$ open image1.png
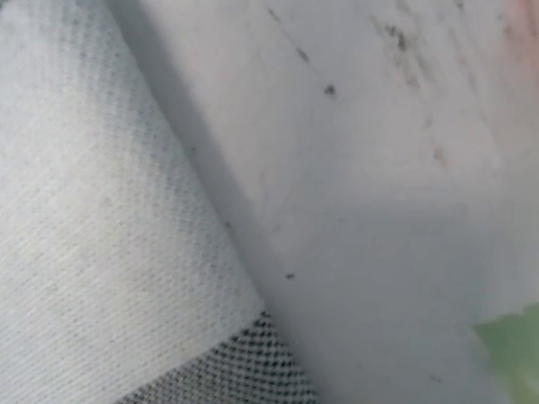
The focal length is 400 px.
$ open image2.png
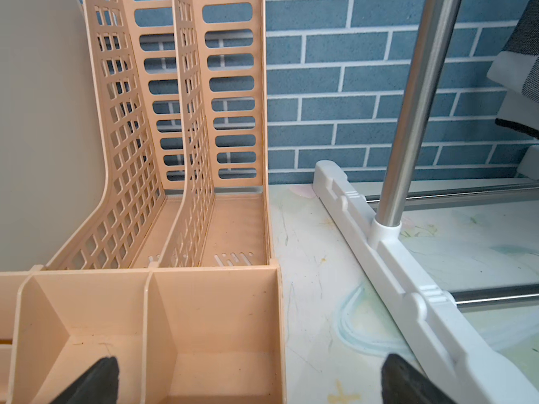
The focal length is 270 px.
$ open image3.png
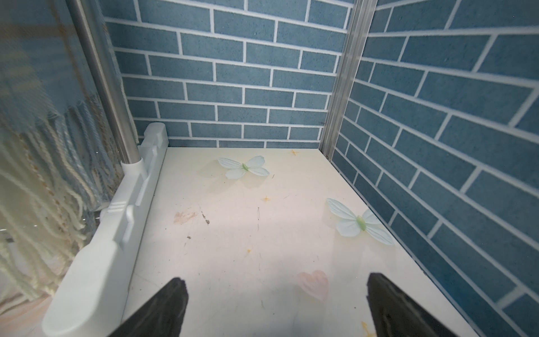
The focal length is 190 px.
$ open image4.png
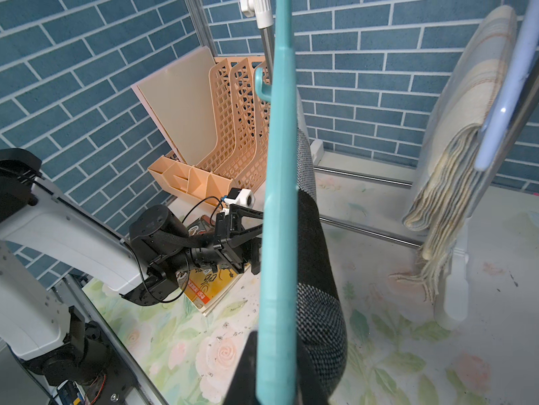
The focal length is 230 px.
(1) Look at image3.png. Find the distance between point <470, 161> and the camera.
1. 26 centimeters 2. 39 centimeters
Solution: 1
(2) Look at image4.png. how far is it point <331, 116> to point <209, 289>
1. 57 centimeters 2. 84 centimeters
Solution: 1
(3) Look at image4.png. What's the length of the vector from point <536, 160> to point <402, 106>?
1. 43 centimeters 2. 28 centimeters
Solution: 2
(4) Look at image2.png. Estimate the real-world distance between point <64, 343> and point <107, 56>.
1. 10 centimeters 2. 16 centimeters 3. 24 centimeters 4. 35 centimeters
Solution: 3
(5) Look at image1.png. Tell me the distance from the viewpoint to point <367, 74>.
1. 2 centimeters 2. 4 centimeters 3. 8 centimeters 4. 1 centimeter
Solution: 3
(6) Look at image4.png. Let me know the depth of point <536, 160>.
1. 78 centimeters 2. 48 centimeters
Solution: 2
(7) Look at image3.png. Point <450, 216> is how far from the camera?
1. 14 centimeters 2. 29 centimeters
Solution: 2
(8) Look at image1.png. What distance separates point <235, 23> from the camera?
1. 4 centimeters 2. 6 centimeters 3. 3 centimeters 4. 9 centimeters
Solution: 4
